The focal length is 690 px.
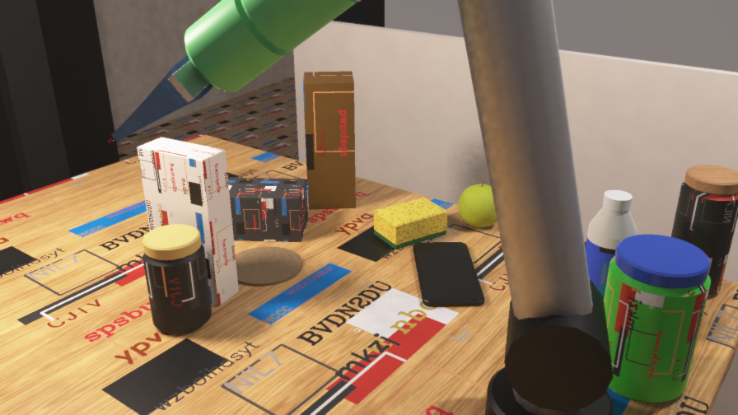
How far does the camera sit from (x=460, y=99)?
4.443ft

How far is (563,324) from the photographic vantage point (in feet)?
1.764

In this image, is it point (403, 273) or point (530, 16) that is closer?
point (530, 16)

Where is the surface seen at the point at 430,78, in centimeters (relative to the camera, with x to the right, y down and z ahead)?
(12.3, -25.8, 138.0)

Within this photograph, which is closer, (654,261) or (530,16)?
(530,16)

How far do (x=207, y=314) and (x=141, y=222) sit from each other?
12.17 inches

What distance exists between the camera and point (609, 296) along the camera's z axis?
650 mm

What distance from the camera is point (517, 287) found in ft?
1.833

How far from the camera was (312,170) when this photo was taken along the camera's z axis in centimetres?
103.8

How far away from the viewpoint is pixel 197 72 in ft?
1.777

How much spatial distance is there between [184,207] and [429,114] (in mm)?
738

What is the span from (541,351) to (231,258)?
40.8 cm

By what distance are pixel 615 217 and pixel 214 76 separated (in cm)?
47.0

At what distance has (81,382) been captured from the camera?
692 millimetres

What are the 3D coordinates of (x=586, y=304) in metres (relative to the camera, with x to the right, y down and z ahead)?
(0.176, 0.078, 0.558)

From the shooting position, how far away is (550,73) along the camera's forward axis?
1.593 ft

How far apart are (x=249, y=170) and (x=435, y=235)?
40.4 cm

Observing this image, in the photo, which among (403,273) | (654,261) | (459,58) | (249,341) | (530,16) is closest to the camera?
(530,16)

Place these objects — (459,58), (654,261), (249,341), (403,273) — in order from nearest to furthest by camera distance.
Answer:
(654,261) → (249,341) → (403,273) → (459,58)

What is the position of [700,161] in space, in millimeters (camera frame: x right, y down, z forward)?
(540, -74, 1124)

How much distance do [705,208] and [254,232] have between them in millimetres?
572

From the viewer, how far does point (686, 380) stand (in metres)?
0.660

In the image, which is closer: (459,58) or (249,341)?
(249,341)
